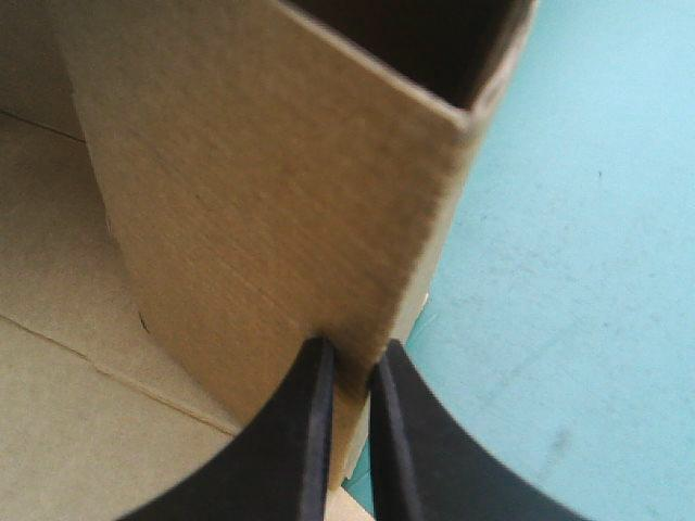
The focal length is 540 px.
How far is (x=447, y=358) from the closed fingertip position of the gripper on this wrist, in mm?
131

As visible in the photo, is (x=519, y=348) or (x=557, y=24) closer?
(x=519, y=348)

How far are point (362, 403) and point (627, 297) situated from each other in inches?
7.42

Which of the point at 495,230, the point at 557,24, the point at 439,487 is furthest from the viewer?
the point at 557,24

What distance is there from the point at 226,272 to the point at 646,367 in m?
0.202

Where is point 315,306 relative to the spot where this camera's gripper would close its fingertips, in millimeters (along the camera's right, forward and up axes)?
(-8, -12, 17)

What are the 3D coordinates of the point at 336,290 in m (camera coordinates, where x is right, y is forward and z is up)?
(-0.002, 0.100, -0.010)

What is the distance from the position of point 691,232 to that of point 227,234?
258 mm

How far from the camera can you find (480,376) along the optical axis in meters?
0.239

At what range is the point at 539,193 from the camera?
292 millimetres

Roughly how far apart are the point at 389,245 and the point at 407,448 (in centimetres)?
2.9

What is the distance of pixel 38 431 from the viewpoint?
0.728 ft

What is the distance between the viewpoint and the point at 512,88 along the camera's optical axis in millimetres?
333

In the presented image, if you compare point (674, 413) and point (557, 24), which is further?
point (557, 24)

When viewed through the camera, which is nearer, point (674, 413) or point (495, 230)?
point (674, 413)

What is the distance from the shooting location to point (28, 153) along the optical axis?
0.983 ft

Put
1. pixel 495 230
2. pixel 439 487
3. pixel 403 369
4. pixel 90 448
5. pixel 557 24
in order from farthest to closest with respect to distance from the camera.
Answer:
1. pixel 557 24
2. pixel 495 230
3. pixel 90 448
4. pixel 403 369
5. pixel 439 487

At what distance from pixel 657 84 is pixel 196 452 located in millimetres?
332

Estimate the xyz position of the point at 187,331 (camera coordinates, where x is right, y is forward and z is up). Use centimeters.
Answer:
(-5.7, 19.4, -3.5)

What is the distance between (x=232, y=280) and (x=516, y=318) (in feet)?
0.538

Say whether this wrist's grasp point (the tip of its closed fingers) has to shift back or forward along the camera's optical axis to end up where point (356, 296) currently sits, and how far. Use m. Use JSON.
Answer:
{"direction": "back", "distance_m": 0.026}

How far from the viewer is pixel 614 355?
24.4 centimetres

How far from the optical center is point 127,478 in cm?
21.3

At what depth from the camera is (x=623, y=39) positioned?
35.6 centimetres

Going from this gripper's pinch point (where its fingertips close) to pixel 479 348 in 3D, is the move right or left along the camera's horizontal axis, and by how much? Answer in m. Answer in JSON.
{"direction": "right", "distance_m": 0.059}

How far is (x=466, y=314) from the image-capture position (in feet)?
0.836

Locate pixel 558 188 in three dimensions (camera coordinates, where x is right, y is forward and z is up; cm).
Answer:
(11.5, 29.3, 2.6)
